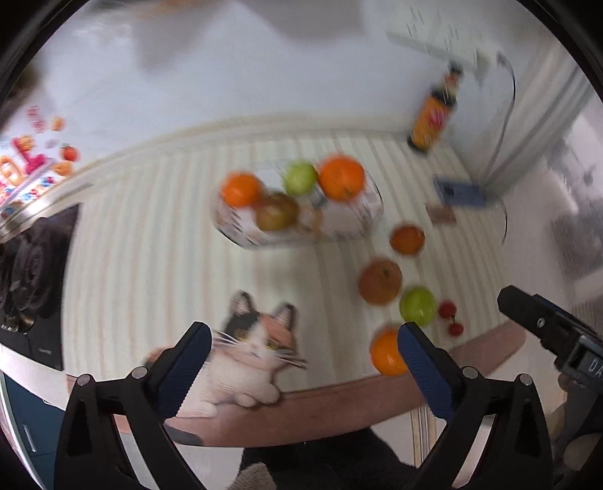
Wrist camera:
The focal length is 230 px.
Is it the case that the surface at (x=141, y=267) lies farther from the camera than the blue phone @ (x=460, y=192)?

No.

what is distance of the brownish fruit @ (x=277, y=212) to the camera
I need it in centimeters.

Roughly 30.6cm.

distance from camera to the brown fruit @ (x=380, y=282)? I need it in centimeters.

Maybe 28.3cm.

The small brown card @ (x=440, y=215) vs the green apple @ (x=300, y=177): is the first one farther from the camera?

Yes.

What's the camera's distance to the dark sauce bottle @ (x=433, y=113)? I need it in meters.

I'd estimate 0.353m.

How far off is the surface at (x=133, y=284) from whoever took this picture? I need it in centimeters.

I'd estimate 31.2cm.

